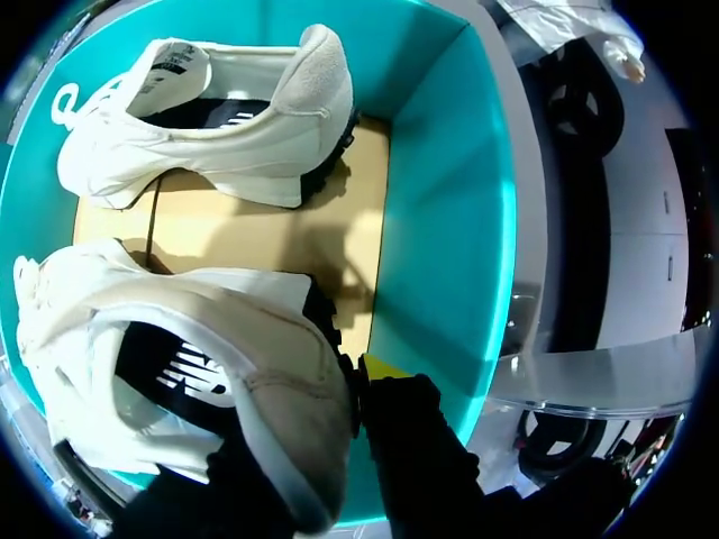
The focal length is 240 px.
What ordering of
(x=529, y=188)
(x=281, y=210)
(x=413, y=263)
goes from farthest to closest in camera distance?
(x=529, y=188), (x=281, y=210), (x=413, y=263)

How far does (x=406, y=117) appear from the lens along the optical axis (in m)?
0.17

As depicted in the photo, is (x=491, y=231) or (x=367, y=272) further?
(x=367, y=272)

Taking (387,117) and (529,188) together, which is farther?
(529,188)

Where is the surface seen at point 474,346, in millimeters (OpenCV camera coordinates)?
(51, 32, 85)

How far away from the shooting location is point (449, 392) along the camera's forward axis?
93mm

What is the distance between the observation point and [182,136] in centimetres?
7.9

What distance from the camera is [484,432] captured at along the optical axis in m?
0.27

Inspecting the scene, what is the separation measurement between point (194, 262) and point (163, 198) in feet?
0.23

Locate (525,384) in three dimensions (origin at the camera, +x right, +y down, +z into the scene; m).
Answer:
(0.292, 0.195, 0.285)

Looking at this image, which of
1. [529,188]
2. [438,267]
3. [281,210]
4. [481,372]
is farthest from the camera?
[529,188]

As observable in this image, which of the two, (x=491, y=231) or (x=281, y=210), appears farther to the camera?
(x=281, y=210)

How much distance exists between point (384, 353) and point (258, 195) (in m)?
0.15

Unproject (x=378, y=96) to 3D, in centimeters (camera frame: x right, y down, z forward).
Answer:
(2.3, -14.8, 16.4)

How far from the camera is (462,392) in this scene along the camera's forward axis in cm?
8.5

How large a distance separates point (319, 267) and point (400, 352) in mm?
94

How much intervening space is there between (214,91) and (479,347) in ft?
0.75

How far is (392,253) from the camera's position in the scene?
0.595ft

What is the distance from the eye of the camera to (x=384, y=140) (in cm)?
20.2

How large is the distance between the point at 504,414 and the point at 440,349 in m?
0.34

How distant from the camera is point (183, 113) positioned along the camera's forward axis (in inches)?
4.53

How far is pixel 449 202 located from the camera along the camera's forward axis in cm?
11.3
